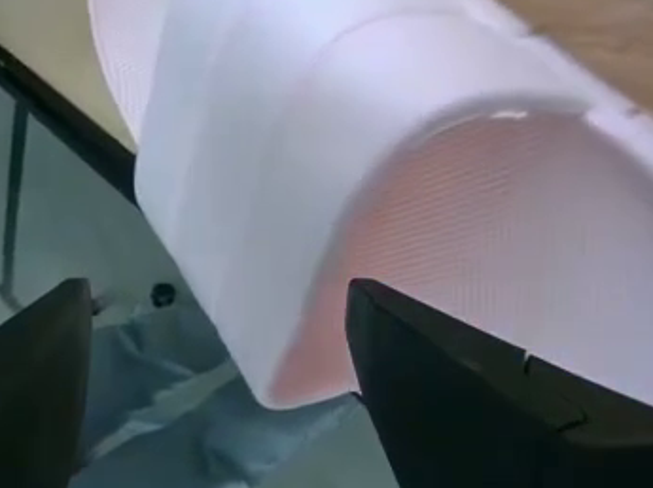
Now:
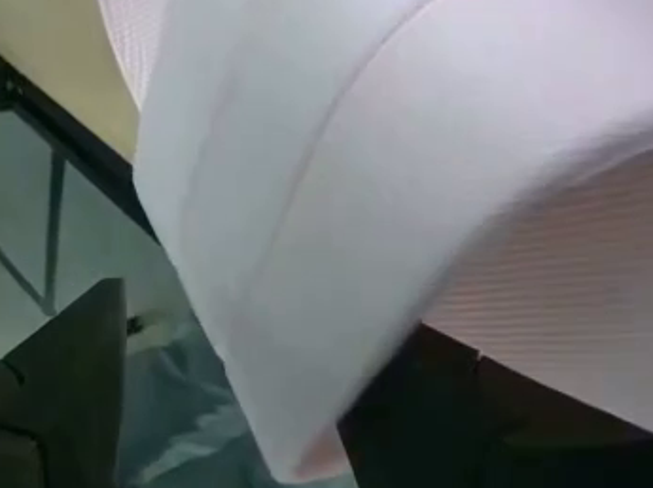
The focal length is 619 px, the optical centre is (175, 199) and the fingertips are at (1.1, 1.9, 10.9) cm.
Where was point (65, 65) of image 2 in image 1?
[45, 41]
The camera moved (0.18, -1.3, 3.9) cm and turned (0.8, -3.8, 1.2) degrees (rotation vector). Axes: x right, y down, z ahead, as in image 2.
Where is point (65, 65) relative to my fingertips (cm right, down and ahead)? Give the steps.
Match in image 1: (45, 41)
Lens distortion: small
Corrected for the turn = (45, 41) rotated by (-0.8, 3.8, -1.2) degrees = (85, 54)
Shift in x = 85 - 65 = 20 px
Pixels from centre = 85 - 175 = -90 px
Depth = (focal length × move right - pixels from centre × move ahead) / shift = (619 × 0.18 - (-90) × 3.9) / 20 = (111.42 - (-351)) / 20 = 462.42 / 20 = 23.1 cm
Right of the camera = (x - centre x) × depth / focal length = (65 - 175) × 23.1 / 619 = -4.1 cm
Down from the camera = (y - centre y) × depth / focal length = (65 - 199) × 23.1 / 619 = -5.0 cm
Offset = (right, down, depth) - fingertips = (-4.1, -5.0, 23.1) - (1.1, 1.9, 10.9) = (-5.2, -6.9, 12.2) cm
Would closing now pinch that exact spot? no
